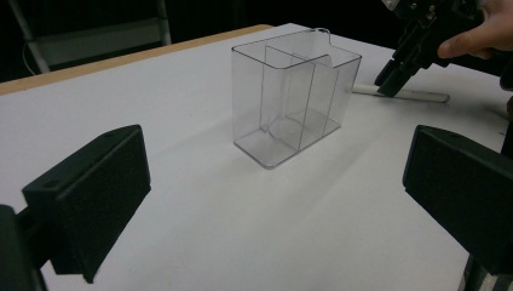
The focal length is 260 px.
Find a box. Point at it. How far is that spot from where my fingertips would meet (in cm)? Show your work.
Where the fingertips would meet: pixel (280, 150), depth: about 11.2 cm
Box: pixel (290, 98), depth: about 21.9 cm
Ahead = object depth - fingertip depth = 21.9 - 11.2 = 10.7 cm
Right of the fingertips: about 1.9 cm
Down from the fingertips: about -4.1 cm
Distance = sqrt(ahead^2 + right^2 + down^2) = sqrt(10.7^2 + 1.9^2 + (-4.1)^2) = 11.6 cm
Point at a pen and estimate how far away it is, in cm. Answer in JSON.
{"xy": [416, 96], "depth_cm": 38.3}
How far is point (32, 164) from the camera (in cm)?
25.2
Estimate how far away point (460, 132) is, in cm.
32.3
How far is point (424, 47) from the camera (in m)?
0.30
